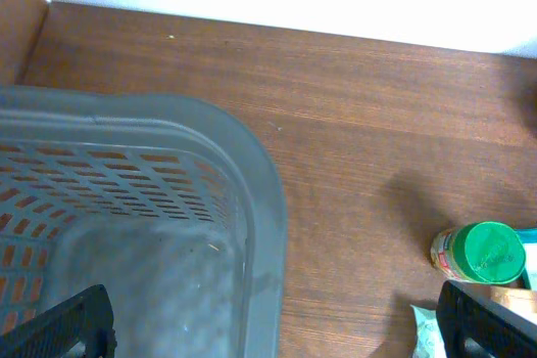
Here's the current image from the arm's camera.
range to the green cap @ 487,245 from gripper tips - 347 millimeters.
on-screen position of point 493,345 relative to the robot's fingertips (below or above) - Below.
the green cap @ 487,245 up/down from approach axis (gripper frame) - 143 millimeters down.
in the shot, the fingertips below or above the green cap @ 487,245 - Below.
